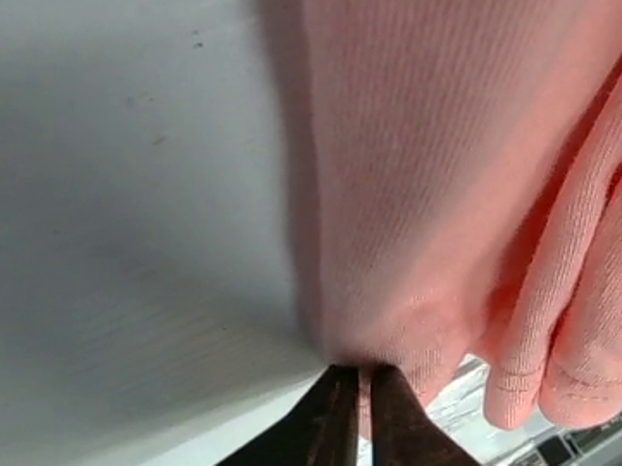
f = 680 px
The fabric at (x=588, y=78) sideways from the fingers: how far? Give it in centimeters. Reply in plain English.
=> Centering the tool tip on the fabric at (x=588, y=78) calls for a sideways translation of 3.2 cm right.
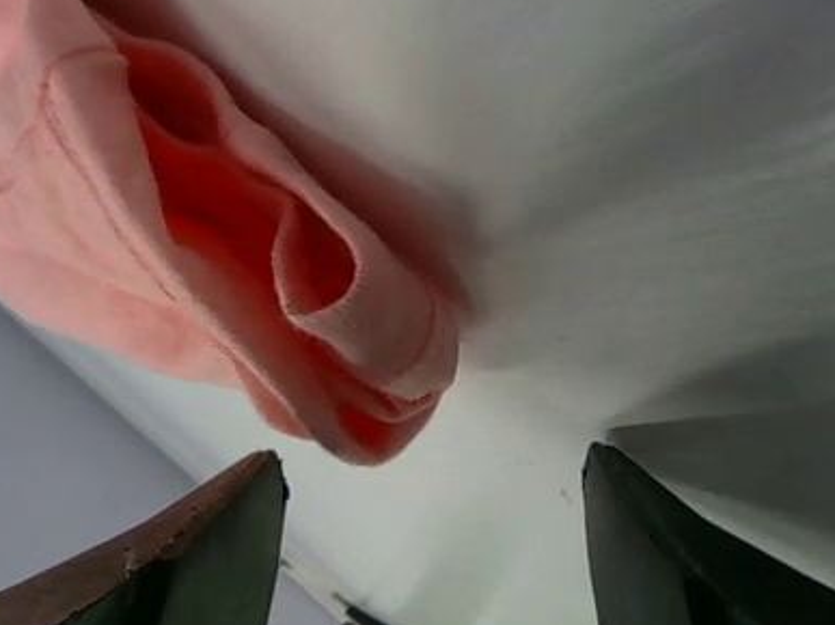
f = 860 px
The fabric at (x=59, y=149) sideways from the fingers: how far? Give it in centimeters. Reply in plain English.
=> Centering the tool tip on the fabric at (x=59, y=149) calls for a sideways translation of 5.8 cm left.
